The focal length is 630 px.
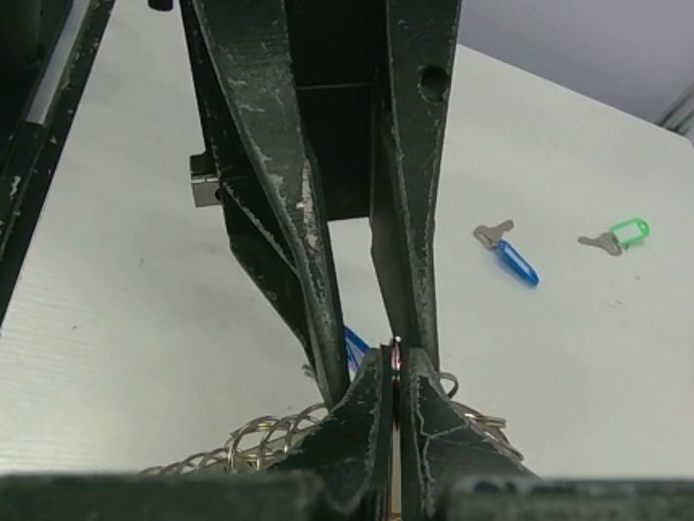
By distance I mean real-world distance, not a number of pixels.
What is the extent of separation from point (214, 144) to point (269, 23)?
47 millimetres

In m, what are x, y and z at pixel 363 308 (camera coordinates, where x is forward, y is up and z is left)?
(0.429, -0.033, -0.012)

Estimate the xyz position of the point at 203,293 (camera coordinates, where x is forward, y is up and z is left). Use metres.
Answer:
(0.389, -0.020, 0.086)

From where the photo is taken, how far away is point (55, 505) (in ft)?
0.11

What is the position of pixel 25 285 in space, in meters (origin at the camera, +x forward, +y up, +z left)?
(0.352, -0.014, 0.171)

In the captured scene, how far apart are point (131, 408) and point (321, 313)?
21.7 cm

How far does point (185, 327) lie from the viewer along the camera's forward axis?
0.37 m

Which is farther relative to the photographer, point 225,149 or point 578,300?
point 578,300

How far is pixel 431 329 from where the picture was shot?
0.506 feet

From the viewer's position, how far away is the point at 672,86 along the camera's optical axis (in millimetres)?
823

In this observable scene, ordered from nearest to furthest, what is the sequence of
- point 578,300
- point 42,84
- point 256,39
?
1. point 256,39
2. point 42,84
3. point 578,300

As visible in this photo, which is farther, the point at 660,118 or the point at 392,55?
the point at 660,118

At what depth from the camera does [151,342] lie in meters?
0.36

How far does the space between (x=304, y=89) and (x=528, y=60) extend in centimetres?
69.2

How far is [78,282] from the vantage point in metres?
0.36

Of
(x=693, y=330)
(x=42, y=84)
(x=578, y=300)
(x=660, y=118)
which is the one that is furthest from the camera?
(x=660, y=118)

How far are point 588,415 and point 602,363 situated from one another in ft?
0.19

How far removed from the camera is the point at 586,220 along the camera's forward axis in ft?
1.96

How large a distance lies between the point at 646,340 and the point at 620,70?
433 millimetres

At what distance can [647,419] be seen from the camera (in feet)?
1.53

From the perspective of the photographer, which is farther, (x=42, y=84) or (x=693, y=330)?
(x=693, y=330)

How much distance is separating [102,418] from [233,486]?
12.55 inches

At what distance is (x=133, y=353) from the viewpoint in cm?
35.0
